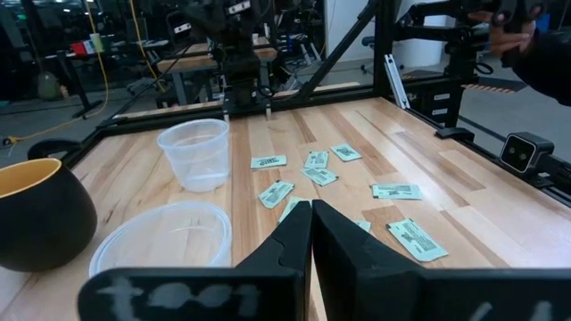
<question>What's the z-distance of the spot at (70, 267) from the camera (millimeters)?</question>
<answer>331</answer>
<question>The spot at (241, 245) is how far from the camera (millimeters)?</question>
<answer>337</answer>
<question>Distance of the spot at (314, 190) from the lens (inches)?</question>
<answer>16.6</answer>
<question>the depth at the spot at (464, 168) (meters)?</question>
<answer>0.435</answer>
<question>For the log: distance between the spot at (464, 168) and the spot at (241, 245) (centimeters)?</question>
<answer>34.9</answer>
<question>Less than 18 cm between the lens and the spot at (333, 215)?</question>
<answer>Yes</answer>
